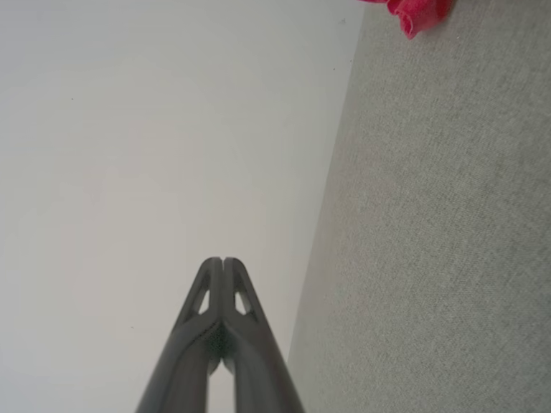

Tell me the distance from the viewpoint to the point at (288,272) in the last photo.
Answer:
0.741 m or so.
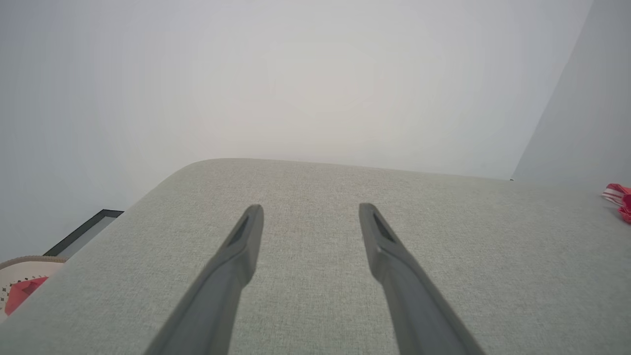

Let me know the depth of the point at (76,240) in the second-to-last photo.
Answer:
About 0.607 m.
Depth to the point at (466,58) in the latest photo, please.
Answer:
Depth: 0.578 m.
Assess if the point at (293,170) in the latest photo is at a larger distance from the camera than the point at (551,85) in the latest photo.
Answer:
No
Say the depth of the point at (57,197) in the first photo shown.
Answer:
Depth: 0.574 m.
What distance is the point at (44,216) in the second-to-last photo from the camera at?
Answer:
0.580 m.
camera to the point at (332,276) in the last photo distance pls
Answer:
I'd estimate 0.250 m.
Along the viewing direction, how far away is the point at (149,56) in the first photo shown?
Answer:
I'd say 0.531 m.
